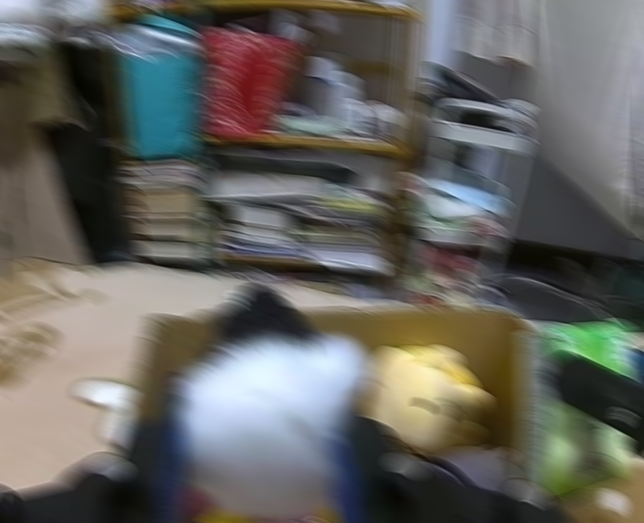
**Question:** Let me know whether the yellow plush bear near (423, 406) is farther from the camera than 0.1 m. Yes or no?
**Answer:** Yes

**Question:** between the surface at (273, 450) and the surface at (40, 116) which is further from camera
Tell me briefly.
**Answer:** Probably the surface at (40, 116).

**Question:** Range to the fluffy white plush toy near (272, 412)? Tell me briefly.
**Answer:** 0.082 m from the camera.

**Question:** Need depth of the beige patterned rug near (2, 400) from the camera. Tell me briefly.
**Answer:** Approximately 0.271 m.

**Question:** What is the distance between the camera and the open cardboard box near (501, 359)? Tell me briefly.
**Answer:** About 0.284 m.

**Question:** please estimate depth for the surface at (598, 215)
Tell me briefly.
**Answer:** The depth is 1.287 m.

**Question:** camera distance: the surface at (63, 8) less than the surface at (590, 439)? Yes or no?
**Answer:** No

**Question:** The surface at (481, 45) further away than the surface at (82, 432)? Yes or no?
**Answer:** Yes

